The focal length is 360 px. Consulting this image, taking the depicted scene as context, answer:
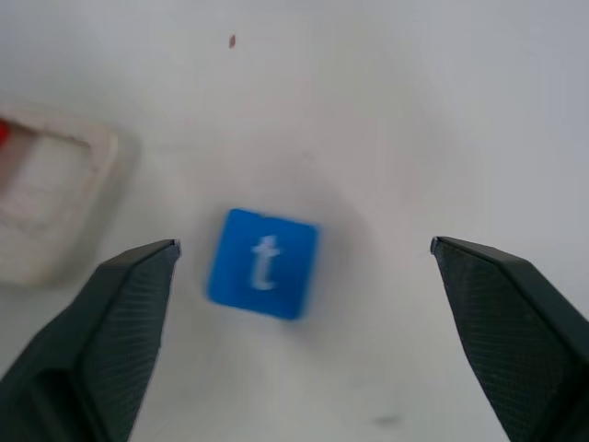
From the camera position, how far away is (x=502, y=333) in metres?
0.071

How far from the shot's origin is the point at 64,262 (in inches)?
5.59

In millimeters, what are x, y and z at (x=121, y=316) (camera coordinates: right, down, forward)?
(-31, 18, 66)

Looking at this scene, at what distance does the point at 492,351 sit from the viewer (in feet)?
0.246

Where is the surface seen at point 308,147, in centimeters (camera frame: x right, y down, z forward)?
(0.8, -3.2, 16.0)

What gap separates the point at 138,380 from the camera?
0.075 m

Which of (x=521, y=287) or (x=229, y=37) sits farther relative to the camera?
(x=229, y=37)

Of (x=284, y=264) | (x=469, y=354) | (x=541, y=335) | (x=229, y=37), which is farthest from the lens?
(x=229, y=37)

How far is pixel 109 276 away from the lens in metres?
0.071

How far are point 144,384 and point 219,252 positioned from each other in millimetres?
62

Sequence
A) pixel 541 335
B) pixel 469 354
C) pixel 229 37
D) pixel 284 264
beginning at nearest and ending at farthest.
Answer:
pixel 541 335 → pixel 469 354 → pixel 284 264 → pixel 229 37

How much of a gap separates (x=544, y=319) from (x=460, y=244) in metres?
0.030

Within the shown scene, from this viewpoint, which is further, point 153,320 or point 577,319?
point 153,320

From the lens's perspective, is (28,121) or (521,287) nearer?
(521,287)

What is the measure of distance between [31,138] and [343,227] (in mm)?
143

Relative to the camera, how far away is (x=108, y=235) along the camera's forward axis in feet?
0.477

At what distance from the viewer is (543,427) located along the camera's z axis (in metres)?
0.062

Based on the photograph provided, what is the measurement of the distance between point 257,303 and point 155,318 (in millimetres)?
47

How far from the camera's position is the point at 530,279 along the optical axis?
0.230 feet

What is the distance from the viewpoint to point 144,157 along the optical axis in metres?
0.157

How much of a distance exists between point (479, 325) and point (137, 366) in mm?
74

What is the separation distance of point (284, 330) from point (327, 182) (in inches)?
2.45

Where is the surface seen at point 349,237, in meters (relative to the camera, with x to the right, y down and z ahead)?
(0.024, 0.007, 0.145)
